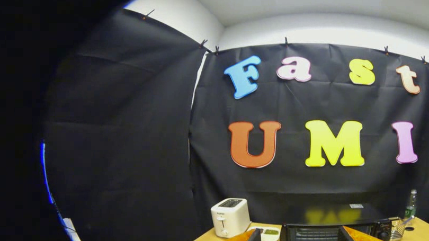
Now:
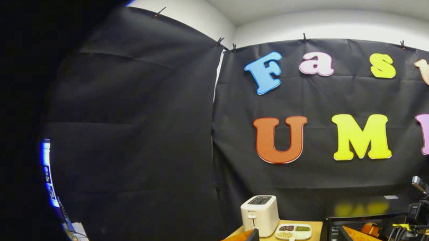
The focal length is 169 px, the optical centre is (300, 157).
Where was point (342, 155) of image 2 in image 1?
[314, 161]
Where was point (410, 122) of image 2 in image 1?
[386, 130]
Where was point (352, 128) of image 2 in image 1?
[326, 134]
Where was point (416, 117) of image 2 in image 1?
[393, 124]
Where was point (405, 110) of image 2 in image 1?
[381, 117]
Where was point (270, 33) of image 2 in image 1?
[256, 35]
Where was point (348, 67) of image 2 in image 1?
[326, 73]
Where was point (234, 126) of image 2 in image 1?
[211, 129]
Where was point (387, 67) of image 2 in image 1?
[367, 73]
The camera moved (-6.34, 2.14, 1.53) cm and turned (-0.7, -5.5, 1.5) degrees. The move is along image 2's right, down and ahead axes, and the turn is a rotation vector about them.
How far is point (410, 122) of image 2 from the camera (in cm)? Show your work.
Same point in image 1: (386, 130)
Lens distortion: too large to triangulate
Depth by eye: about 82.5 cm
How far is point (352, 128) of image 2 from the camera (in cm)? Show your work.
Same point in image 1: (326, 134)
Lens distortion: too large to triangulate
Depth by eye: about 86.0 cm
